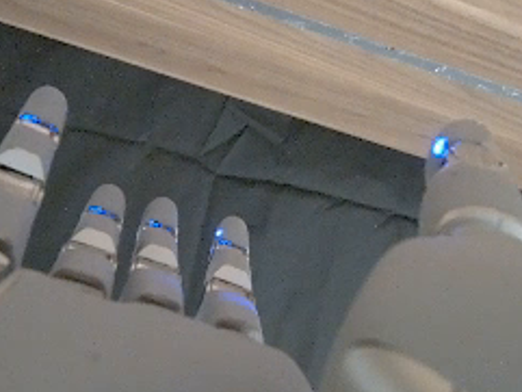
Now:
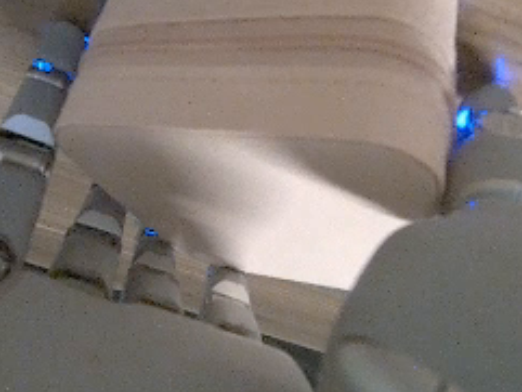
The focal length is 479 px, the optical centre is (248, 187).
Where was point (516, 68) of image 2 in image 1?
out of view
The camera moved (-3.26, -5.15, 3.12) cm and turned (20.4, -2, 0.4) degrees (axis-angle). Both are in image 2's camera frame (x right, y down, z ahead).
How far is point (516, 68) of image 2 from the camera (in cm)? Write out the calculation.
In image 1: out of view, so can't triangulate
Depth by eye ≈ 12.8 cm
